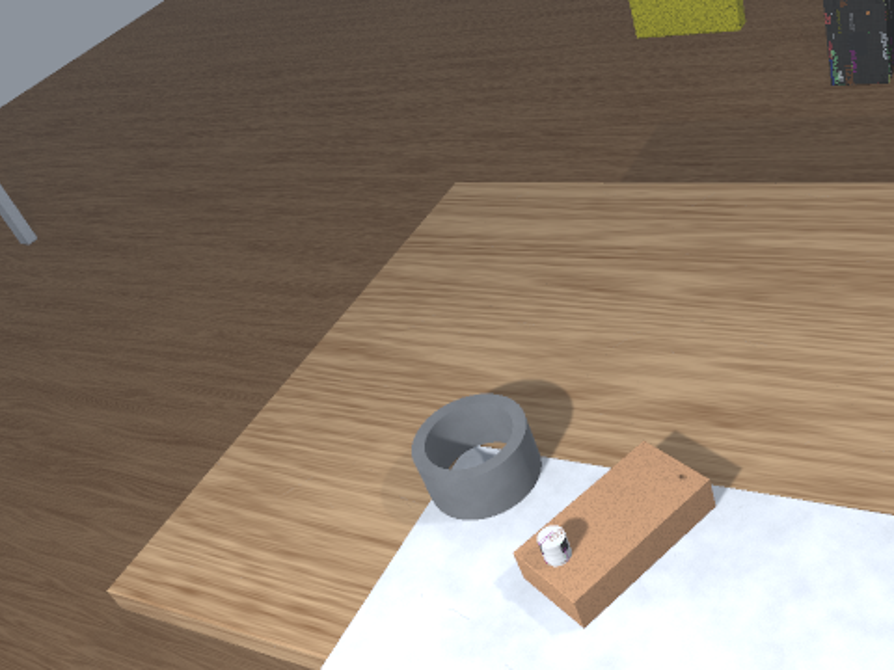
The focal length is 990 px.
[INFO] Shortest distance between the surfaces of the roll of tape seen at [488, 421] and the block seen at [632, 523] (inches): 2.4
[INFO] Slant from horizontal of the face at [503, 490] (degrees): 90
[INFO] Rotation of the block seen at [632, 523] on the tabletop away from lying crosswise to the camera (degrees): 36
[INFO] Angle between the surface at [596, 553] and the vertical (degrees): 90
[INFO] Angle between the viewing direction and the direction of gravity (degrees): 55
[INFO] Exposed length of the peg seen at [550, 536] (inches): 0.8
